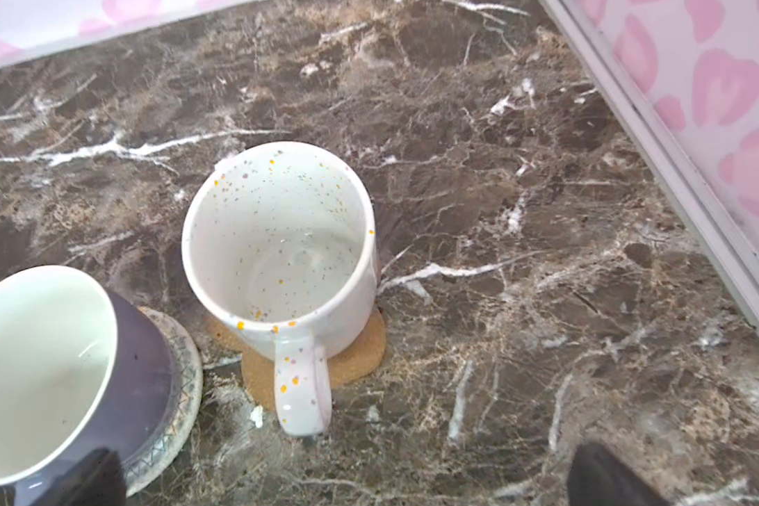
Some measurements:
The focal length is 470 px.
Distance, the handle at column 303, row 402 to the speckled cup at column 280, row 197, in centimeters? 11.2 centimeters.
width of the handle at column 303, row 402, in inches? 0.9 inches.
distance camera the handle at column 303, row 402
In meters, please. 0.190 meters.
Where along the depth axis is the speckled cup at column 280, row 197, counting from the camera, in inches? 10.5 inches.
